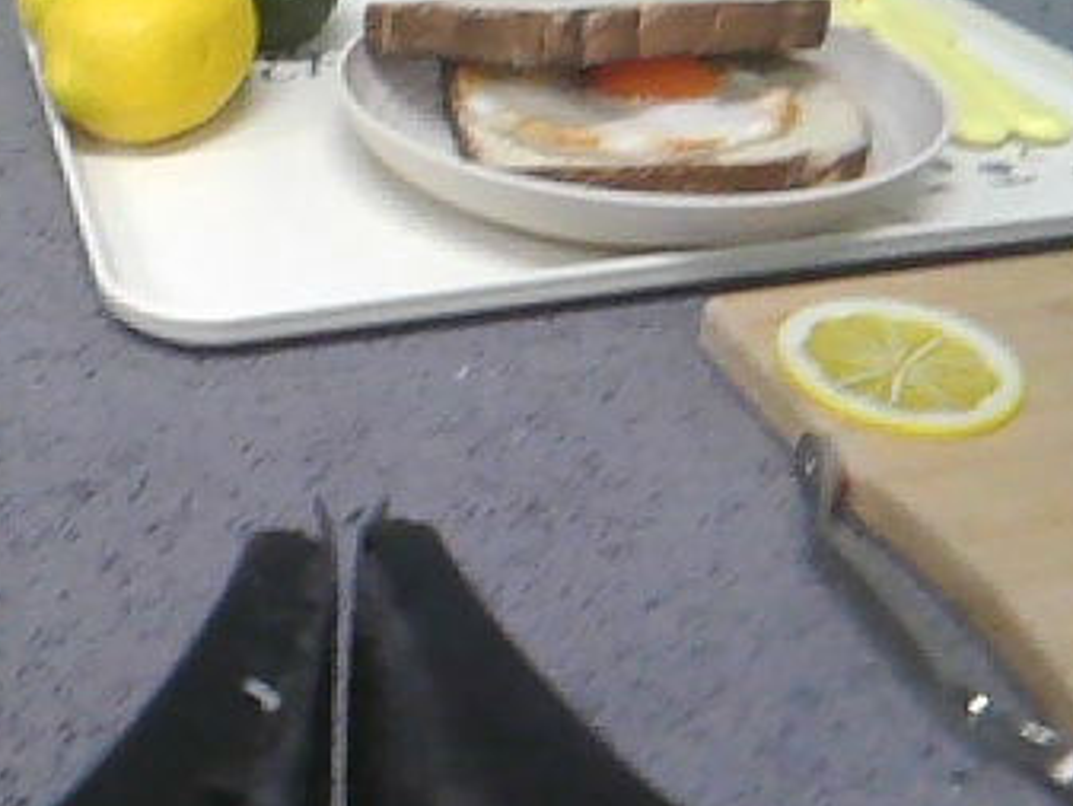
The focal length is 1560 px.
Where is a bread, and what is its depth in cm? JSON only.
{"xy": [526, 30], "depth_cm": 47.0}
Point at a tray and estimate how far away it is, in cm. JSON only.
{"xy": [256, 230], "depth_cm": 48.4}
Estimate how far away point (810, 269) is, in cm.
48.0
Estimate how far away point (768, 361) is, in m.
0.40
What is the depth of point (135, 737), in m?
0.08
